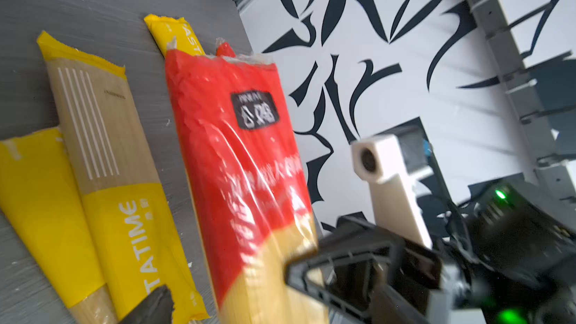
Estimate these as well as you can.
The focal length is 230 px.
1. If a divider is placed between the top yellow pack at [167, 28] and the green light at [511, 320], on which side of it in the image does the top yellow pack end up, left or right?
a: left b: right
a
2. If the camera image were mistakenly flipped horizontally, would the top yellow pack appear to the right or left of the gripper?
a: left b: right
b
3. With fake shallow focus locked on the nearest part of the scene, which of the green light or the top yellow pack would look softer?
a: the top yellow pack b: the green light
a
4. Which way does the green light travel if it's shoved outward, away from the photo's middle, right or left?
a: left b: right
b
